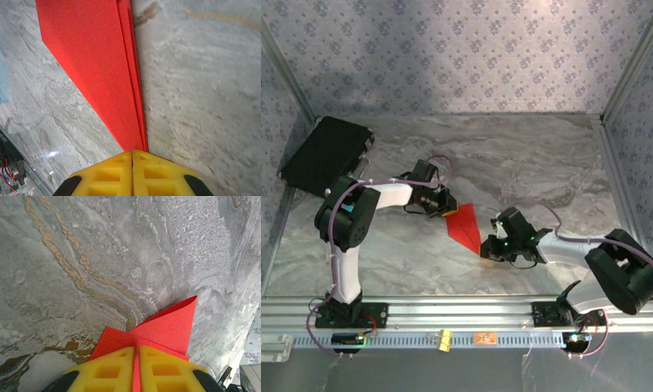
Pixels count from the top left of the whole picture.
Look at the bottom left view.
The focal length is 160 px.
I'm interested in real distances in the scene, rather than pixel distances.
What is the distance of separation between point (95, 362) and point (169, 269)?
6.3 cm

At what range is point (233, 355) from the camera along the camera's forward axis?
455mm

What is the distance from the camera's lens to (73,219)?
49 millimetres

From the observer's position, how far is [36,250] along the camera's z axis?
4.5 centimetres

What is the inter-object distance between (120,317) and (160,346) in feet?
0.155

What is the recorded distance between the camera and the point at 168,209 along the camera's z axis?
7.6cm

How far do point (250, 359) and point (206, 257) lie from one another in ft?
2.360

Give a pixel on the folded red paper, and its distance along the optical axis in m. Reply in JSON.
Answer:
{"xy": [171, 326], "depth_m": 0.111}

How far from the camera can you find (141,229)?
0.069m

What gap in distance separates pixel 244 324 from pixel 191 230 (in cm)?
40.9

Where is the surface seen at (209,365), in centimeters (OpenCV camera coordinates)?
(12.5, 11.6, 25.9)

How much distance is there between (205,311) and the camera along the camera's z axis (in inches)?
6.30

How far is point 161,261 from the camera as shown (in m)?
0.085

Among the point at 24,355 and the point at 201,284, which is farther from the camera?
the point at 201,284

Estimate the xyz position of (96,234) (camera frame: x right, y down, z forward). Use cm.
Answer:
(-1.2, -2.1, 5.6)

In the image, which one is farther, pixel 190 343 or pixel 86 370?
pixel 190 343

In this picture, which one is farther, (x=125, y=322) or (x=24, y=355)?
(x=125, y=322)

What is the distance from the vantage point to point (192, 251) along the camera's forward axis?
0.104m
